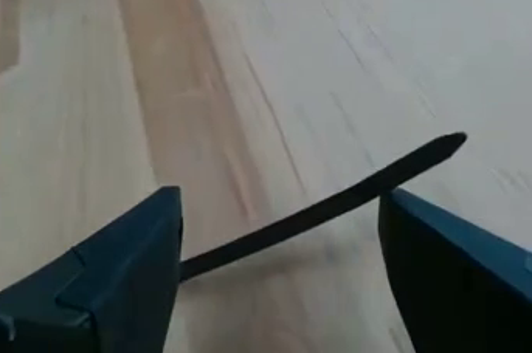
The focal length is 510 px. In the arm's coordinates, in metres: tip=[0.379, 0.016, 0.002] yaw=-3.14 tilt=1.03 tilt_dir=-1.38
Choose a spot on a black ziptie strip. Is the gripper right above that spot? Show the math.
Black ziptie strip: pixel (363, 194)
Spot straight below the gripper: (302, 243)
Gap right in the image ≈ 0.016 m
Gap up in the image ≈ 0.011 m
Image right, in the arm's axes = (cos(yaw), sin(yaw)) = (cos(-3.14), sin(-3.14)) = (-1.000, -0.002)
Image up, in the arm's axes = (-sin(yaw), cos(yaw)) = (0.002, -1.000)
Move = gap right × image right + gap up × image up = 0.016 × (-1.000, -0.002) + 0.011 × (0.002, -1.000) = (-0.016, -0.011) m
New position = tip + move = (0.379, 0.016) + (-0.016, -0.011) = (0.363, 0.005) m
Length of the move = √((-0.016)² + (-0.011)²) = 0.019 m
Lined up (within 0.02 m)? 0.019 < 0.02, so yes
